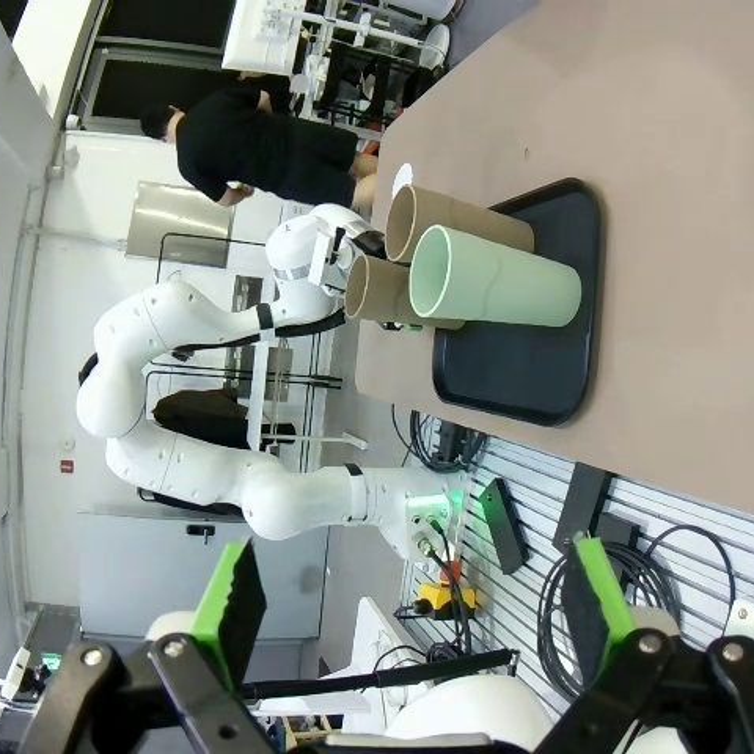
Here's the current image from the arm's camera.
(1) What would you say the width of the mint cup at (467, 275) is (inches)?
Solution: I'd say 2.9 inches.
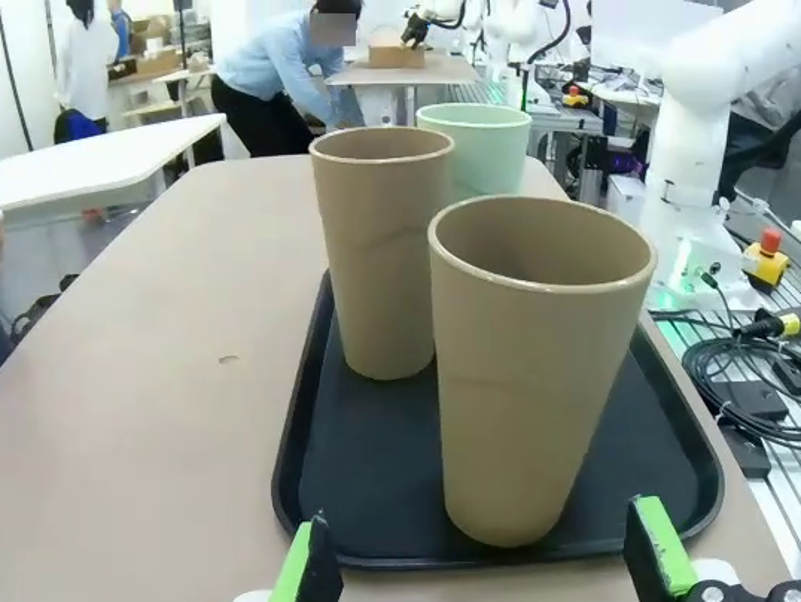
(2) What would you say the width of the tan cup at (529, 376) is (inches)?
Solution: I'd say 2.8 inches.
